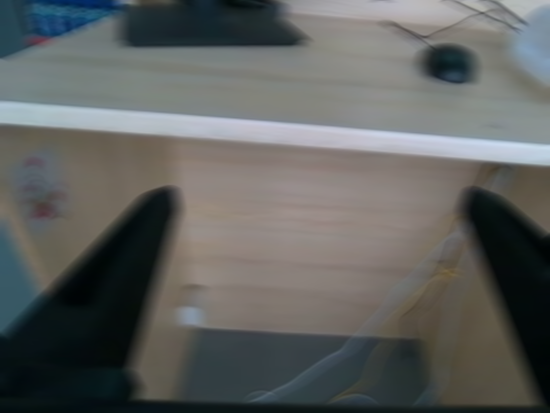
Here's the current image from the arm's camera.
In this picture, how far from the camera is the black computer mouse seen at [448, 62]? 38.5 cm.
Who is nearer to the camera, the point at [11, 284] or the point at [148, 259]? The point at [148, 259].
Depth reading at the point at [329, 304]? 105.3 cm.
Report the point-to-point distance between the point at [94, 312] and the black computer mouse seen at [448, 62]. 41.6 cm.
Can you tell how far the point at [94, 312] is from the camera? 8.2 cm.
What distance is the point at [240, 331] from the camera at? 111.6 cm.
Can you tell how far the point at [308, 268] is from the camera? 97.7 cm.
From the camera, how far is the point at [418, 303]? 101.5 cm.
